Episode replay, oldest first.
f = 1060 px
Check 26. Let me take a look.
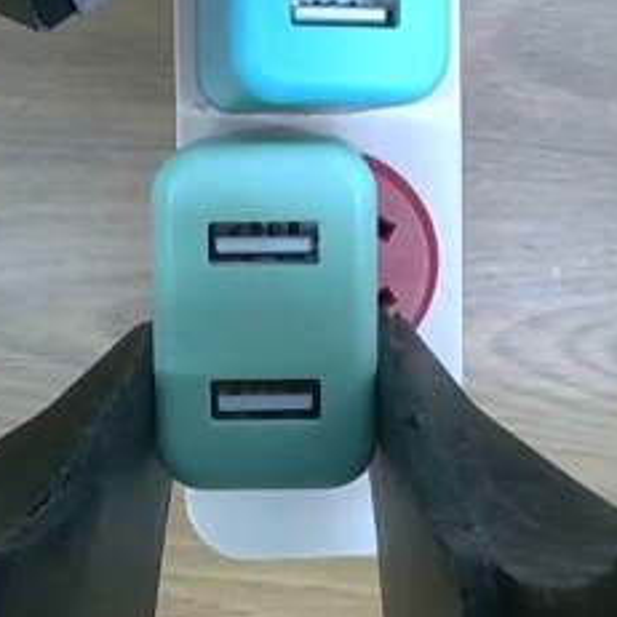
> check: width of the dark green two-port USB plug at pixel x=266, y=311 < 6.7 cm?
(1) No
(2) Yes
(2)
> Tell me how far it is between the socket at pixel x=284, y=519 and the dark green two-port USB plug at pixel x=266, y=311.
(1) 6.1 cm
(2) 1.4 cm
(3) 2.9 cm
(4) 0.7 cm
(1)
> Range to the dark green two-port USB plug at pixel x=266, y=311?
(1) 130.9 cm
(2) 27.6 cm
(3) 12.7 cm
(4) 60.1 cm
(3)
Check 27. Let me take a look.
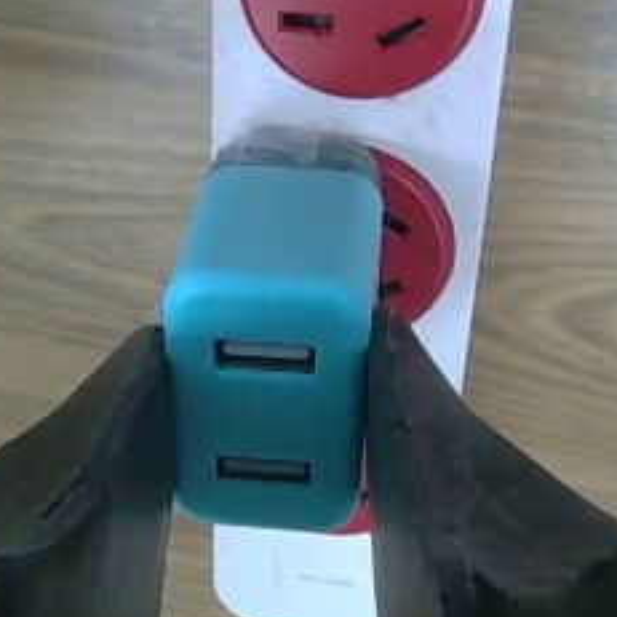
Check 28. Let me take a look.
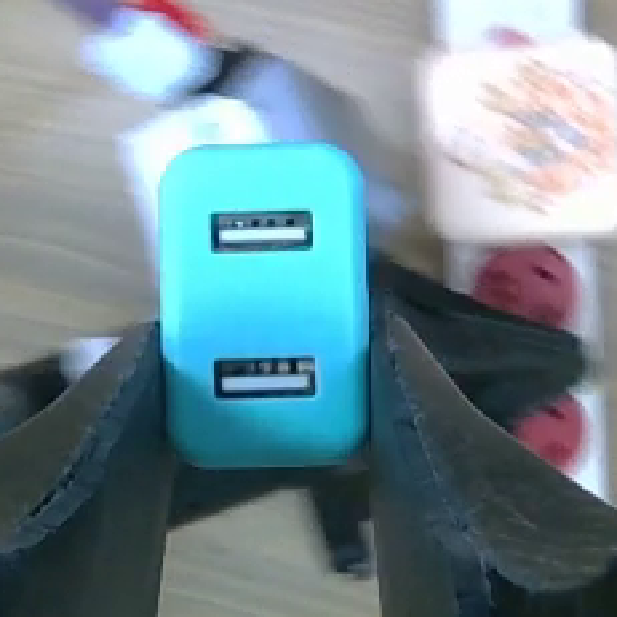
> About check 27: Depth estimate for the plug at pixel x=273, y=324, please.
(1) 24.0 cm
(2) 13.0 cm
(2)
